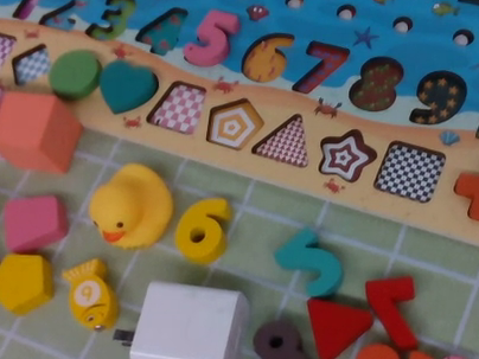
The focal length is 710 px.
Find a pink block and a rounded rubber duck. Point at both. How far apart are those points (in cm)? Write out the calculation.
Pink block: pixel (34, 220), depth ≈ 44.9 cm
Rounded rubber duck: pixel (132, 206), depth ≈ 41.7 cm
Offset in the image plane ≈ 6.8 cm
Depth offset = 44.9 − 41.7 = 3.2 cm
Straight-line distance = √(offset in the image plane² + depth offset²) = √(6.8² + 3.2²) = 7.5 cm
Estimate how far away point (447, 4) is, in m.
0.482
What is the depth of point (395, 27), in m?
0.487
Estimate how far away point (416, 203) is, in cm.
42.3
